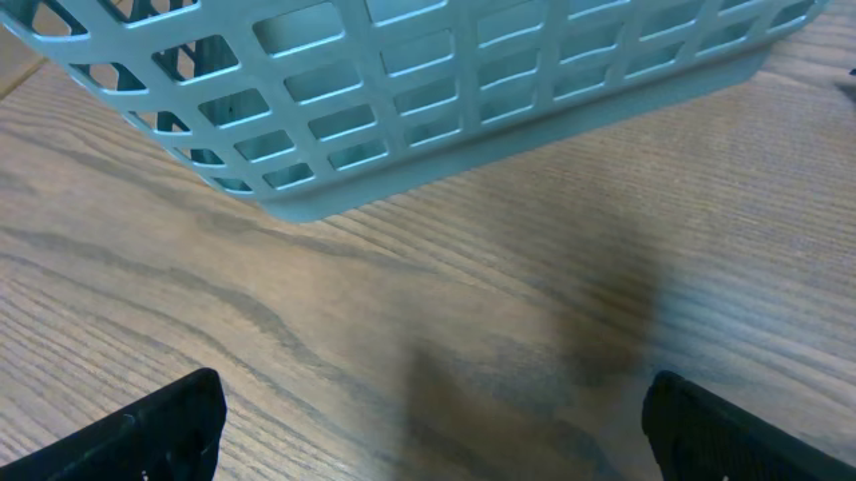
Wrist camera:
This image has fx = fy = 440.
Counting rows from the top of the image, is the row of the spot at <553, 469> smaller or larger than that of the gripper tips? larger
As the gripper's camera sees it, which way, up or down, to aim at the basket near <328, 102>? up
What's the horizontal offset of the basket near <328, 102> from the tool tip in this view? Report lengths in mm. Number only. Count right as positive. -38
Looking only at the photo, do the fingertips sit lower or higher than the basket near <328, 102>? lower
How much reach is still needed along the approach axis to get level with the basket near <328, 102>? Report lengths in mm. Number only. 98
